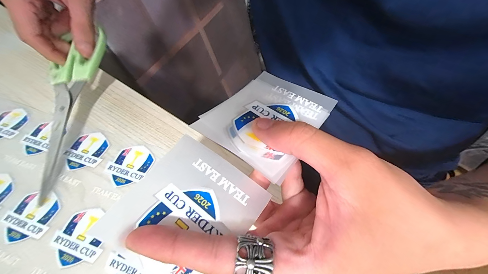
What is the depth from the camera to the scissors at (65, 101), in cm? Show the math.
Edges: (102, 30), (39, 203)
Real span across the view ≈ 19.8 cm
Span in pixels = √((102 − 39)² + (203 − 30)²) = 184 px
Focal length ≈ 210 px
Distance = focal length × real span / span in pixels = 210 × 19.8 / 184 = 22.6 cm
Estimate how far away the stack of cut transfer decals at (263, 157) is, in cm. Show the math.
Edges: (191, 123), (279, 185)
Real span across the view ≈ 7.3 cm
Span in pixels = √((279 − 191)² + (185 − 123)²) = 108 px
Distance = focal length × real span / span in pixels = 210 × 7.3 / 108 = 14.2 cm
